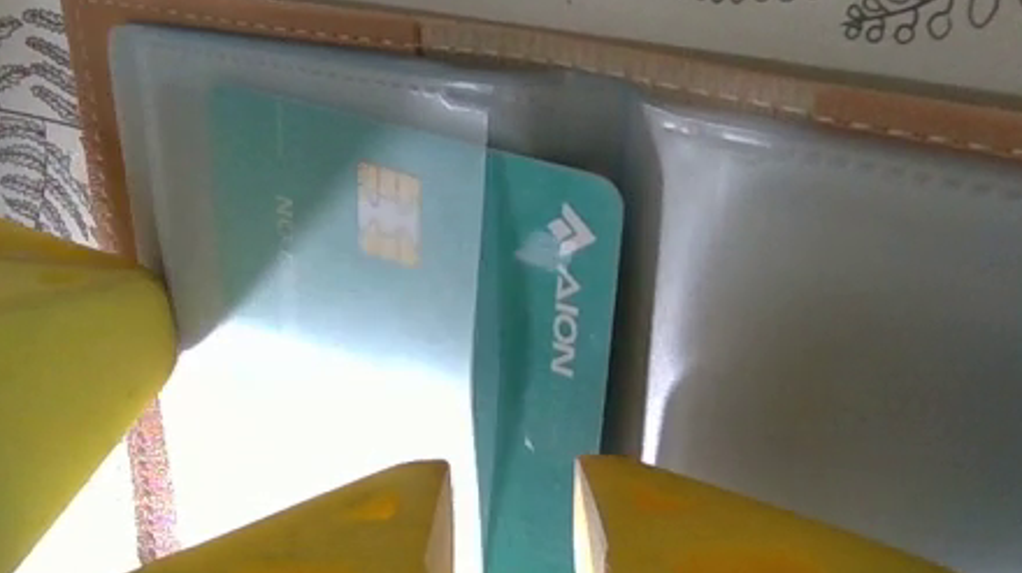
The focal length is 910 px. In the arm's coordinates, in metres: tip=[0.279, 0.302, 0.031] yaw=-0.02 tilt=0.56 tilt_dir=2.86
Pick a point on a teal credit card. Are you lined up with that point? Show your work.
Teal credit card: pixel (551, 298)
Spot straight below the gripper: (554, 458)
Offset right in the image ≈ 0.000 m
Offset up in the image ≈ 0.020 m
Image right, in the arm's axes = (cos(yaw), sin(yaw)) = (cos(-0.02), sin(-0.02)) = (1.000, -0.020)
Image up, in the arm's axes = (-sin(yaw), cos(yaw)) = (0.020, 1.000)
Move = offset right × image right + offset up × image up = 0.000 × (1.000, -0.020) + 0.020 × (0.020, 1.000) = (0.000, 0.020) m
Target = tip + move = (0.279, 0.302) + (0.000, 0.020) = (0.279, 0.322) m
Length of the move = √(0.000² + 0.020²) = 0.02000 m
Lined up (within 0.02 m)? 0.02000 ≥ 0.02, so no
